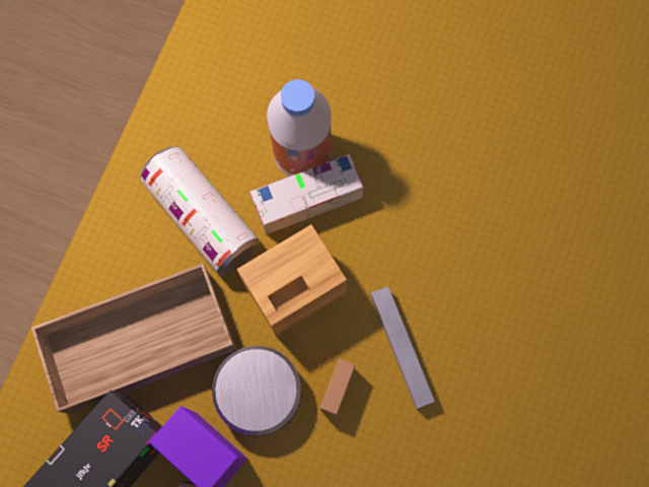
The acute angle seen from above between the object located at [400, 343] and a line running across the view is 69 degrees.
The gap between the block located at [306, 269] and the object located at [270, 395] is 0.016 meters.
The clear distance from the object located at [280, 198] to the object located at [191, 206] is 0.011 meters.
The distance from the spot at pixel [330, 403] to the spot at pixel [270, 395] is 0.057 meters.
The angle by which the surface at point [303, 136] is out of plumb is 30 degrees.
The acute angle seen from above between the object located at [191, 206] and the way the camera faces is 39 degrees.
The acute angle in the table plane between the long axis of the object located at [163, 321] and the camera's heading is 70 degrees.
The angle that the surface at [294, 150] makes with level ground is 90 degrees.
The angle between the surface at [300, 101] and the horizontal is 0 degrees.
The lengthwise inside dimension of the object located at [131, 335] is 0.170 meters.
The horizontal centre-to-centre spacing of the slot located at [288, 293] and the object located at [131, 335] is 0.156 meters.
